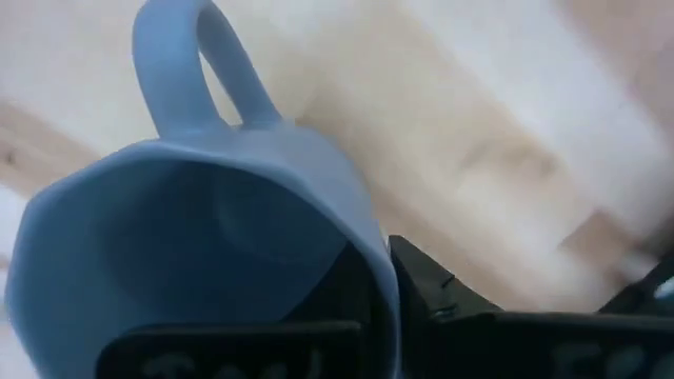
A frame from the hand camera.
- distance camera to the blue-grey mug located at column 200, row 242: 139 millimetres
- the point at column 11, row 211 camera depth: 163 millimetres
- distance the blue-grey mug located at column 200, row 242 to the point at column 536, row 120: 168 millimetres
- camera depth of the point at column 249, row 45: 148 millimetres
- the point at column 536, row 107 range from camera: 167 millimetres
